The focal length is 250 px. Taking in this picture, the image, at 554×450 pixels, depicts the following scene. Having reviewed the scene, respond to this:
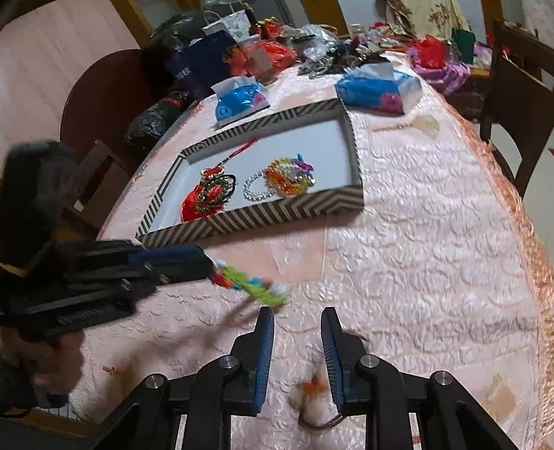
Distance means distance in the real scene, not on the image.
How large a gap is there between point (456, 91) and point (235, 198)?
177.1 centimetres

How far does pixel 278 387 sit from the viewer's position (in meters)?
0.166

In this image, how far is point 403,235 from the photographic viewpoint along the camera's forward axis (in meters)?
0.209

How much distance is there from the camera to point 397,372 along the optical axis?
0.064 meters

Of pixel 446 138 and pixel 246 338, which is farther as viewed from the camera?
pixel 446 138

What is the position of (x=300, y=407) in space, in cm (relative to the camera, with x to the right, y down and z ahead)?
(1.6, 13.9, 14.9)

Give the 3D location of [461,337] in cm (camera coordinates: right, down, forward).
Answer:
(14.0, 8.2, 13.2)

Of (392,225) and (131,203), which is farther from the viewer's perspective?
(131,203)

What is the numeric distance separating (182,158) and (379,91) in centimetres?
39.0

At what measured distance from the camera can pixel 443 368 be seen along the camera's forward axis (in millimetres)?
125

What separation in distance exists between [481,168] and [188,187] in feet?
1.493

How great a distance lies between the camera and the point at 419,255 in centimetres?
19.0

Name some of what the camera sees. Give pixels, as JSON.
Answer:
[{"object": "colourful beaded strand", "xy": [251, 282]}]

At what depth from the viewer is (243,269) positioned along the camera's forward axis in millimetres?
257

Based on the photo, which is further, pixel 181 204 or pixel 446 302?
pixel 181 204

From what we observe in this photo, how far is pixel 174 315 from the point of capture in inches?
10.05

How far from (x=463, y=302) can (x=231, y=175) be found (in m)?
0.349

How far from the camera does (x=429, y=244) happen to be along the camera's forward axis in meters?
0.192
